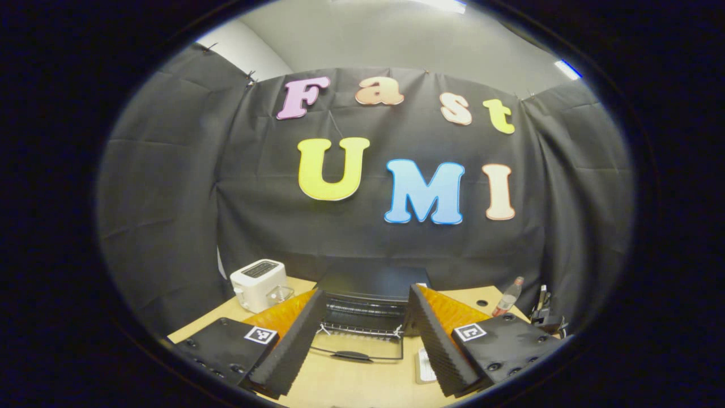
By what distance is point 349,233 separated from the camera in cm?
78.8

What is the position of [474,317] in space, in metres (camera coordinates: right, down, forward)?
(0.069, 0.076, 0.076)

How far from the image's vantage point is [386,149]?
0.774 m

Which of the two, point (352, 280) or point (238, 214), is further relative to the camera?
point (238, 214)

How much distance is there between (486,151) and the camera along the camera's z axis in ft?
2.364

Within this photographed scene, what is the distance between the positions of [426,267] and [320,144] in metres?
0.821

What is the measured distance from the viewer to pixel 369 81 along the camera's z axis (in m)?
0.749

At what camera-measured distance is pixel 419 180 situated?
0.759m

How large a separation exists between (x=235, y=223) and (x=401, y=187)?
35.62 inches

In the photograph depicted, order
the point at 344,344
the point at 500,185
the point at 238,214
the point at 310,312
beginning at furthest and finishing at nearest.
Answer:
the point at 238,214 → the point at 500,185 → the point at 344,344 → the point at 310,312

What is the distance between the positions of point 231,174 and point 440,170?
110.0cm

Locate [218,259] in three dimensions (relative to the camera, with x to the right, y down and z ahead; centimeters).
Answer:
(-89.4, 35.7, 81.7)

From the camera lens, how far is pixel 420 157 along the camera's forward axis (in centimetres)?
76.3

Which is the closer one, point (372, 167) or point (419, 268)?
point (419, 268)

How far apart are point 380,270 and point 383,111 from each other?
0.793 metres

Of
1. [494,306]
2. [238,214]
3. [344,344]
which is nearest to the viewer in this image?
[344,344]

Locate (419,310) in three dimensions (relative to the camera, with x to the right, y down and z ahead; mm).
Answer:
(41, 83, 106)

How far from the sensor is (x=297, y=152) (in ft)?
2.618

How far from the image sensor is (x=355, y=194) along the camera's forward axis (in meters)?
0.784

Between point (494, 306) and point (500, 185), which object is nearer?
point (494, 306)

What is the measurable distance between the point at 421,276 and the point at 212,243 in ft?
3.500

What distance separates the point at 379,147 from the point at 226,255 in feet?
3.679

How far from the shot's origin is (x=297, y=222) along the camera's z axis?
80.0 cm
